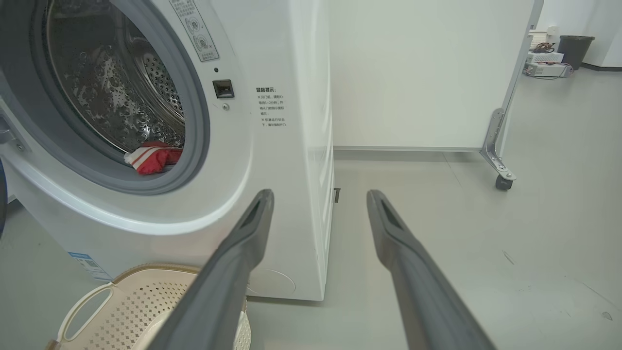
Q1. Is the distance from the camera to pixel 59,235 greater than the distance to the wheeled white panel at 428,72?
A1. no

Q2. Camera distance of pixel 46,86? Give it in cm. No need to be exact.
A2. 34 cm

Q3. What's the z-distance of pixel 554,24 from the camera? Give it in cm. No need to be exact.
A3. 195 cm

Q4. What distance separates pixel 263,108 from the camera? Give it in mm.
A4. 255 mm

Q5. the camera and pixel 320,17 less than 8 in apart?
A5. no

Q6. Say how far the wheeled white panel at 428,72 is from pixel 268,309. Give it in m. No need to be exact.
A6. 0.77 m

